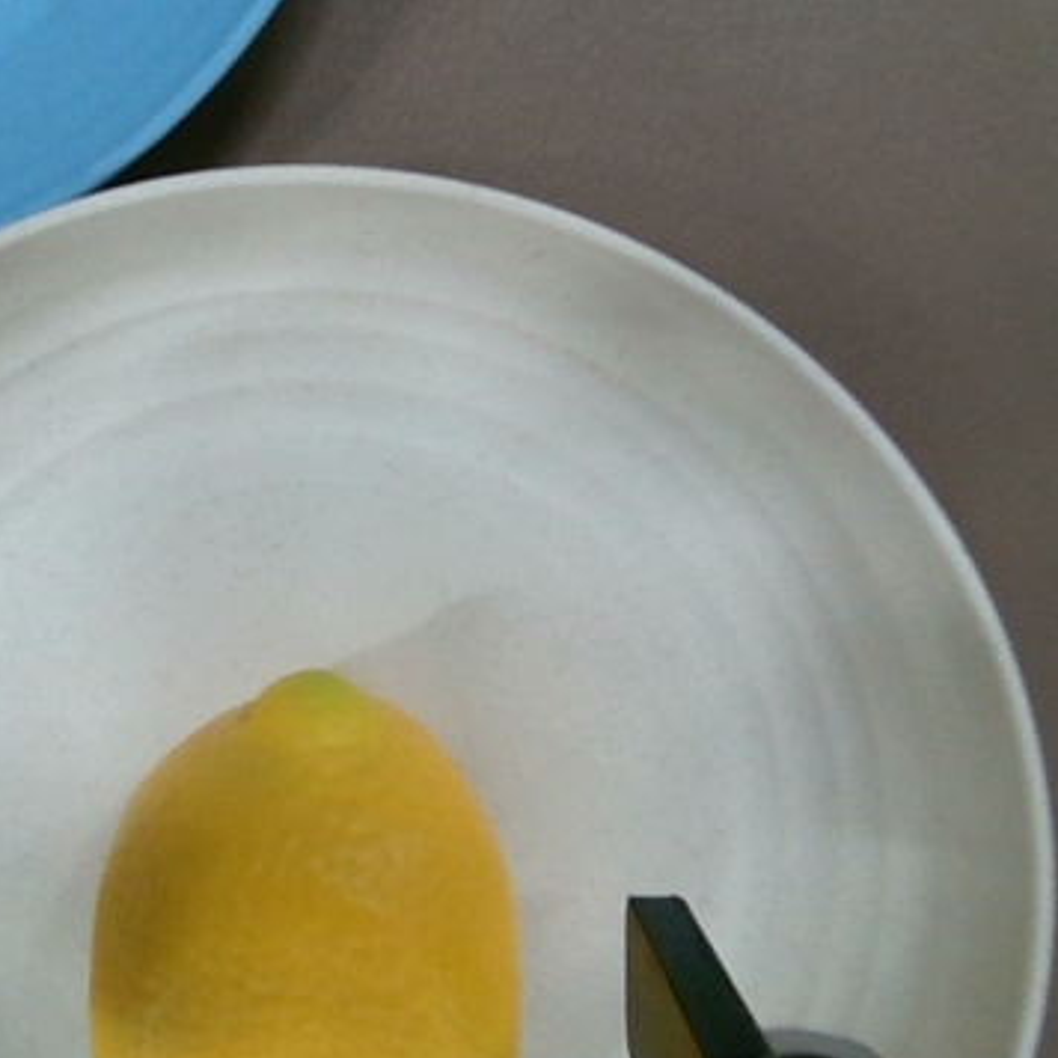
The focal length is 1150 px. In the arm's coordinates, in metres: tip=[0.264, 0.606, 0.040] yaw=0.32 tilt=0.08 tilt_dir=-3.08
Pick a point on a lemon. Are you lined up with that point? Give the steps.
Lemon: pixel (304, 949)
Where the gripper would land: (288, 919)
Offset right in the image ≈ 0.003 m
Offset up in the image ≈ 0.000 m
Image right, in the arm's axes = (cos(yaw), sin(yaw)) = (cos(0.32), sin(0.32)) = (0.949, 0.315)
Image up, in the arm's axes = (-sin(yaw), cos(yaw)) = (-0.315, 0.949)
Move = offset right · image right + offset up · image up = 0.003 · (0.949, 0.315) + 0.000 · (-0.315, 0.949) = (0.003, 0.001) m
Goal = tip + move = (0.264, 0.606) + (0.003, 0.001) = (0.267, 0.607) m
Length of the move = √(0.003² + 0.001²) = 0.003 m
Lined up (within 0.02 m)? 0.003 < 0.02, so yes
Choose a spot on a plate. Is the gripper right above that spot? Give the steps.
Plate: pixel (803, 554)
Where the gripper would land: (288, 919)
Offset right in the image ≈ 0.075 m
Offset up in the image ≈ 0.050 m
Image right, in the arm's axes = (cos(yaw), sin(yaw)) = (cos(0.32), sin(0.32)) = (0.949, 0.315)
Image up, in the arm's axes = (-sin(yaw), cos(yaw)) = (-0.315, 0.949)
Move = offset right · image right + offset up · image up = 0.075 · (0.949, 0.315) + 0.050 · (-0.315, 0.949) = (0.055, 0.071) m
Goal = tip + move = (0.264, 0.606) + (0.055, 0.071) = (0.319, 0.677) m
Length of the move = √(0.055² + 0.071²) = 0.090 m
Lined up (within 0.02 m)? 0.090 ≥ 0.02, so no
